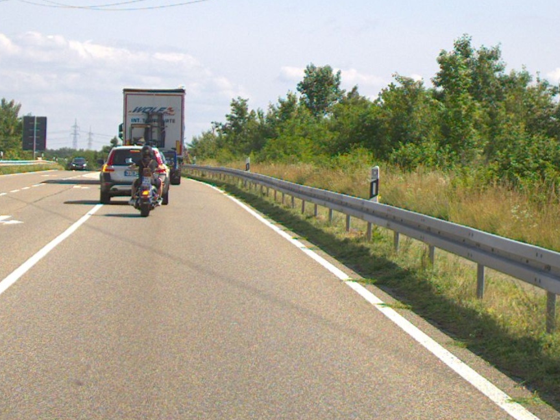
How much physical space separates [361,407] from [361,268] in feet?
47.1

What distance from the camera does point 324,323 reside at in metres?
19.3

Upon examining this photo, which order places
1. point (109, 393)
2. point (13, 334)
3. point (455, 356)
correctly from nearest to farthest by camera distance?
point (109, 393) → point (455, 356) → point (13, 334)

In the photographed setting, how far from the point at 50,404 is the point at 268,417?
1.38 meters

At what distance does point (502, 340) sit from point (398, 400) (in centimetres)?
375

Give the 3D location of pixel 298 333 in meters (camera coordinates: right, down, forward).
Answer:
(0.15, 1.00, 18.19)

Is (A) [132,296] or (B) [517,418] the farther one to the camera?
(A) [132,296]

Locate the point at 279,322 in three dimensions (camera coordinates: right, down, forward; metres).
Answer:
(-0.01, 0.97, 19.15)

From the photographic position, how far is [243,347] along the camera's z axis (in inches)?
659

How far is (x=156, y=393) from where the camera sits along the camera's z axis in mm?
13551

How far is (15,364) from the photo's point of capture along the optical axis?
15.2 meters

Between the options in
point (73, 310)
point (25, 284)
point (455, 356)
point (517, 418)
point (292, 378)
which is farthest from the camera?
point (25, 284)

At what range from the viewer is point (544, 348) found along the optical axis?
16.3 meters

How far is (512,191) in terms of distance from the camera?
45.0 m

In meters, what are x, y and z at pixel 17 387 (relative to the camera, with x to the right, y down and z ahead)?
(-1.62, 1.09, 13.74)

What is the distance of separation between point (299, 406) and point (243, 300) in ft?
28.8

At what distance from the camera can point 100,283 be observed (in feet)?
79.4

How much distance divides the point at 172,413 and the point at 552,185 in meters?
31.0

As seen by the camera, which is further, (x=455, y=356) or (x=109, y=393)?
(x=455, y=356)

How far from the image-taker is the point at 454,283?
2301cm

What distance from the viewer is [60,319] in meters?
19.2

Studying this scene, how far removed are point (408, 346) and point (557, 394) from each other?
3406 mm

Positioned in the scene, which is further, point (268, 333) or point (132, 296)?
point (132, 296)
